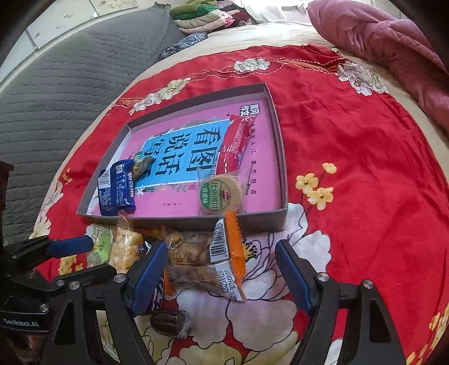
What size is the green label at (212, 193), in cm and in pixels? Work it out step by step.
Real span ≈ 2.7 cm
Opposite edges: (202, 185), (227, 205)
Apparent span = sqrt((227 - 202)^2 + (205 - 185)^2) = 32 px
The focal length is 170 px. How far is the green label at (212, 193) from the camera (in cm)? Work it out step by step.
Distance = focal length * real span / apparent span = 170 * 2.7 / 32 = 14.3 cm
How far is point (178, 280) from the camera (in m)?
0.120
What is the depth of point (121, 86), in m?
0.705
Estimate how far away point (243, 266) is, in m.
0.118
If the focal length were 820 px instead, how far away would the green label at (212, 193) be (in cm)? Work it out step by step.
Distance = focal length * real span / apparent span = 820 * 2.7 / 32 = 69.2 cm
